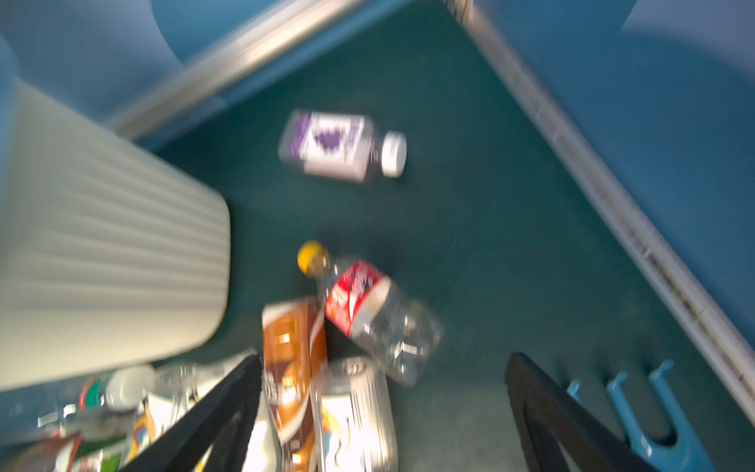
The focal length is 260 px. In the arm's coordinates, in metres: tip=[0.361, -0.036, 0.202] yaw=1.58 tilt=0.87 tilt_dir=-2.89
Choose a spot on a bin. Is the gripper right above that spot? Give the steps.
Bin: pixel (116, 230)
Where the gripper would land: (423, 345)
Error right in the image ≈ -0.241 m
Error up in the image ≈ 0.086 m
Image right, in the arm's axes = (cos(yaw), sin(yaw)) = (cos(1.58), sin(1.58)) = (-0.009, 1.000)
Image up, in the arm's axes = (-sin(yaw), cos(yaw)) = (-1.000, -0.009)
Move = error right × image right + error up × image up = -0.241 × (-0.009, 1.000) + 0.086 × (-1.000, -0.009) = (-0.084, -0.242) m
Goal = tip + move = (0.361, -0.036) + (-0.084, -0.242) = (0.277, -0.278) m
Length of the move = √((-0.084)² + (-0.242)²) = 0.256 m
Lined up (within 0.02 m)? 0.256 ≥ 0.02, so no
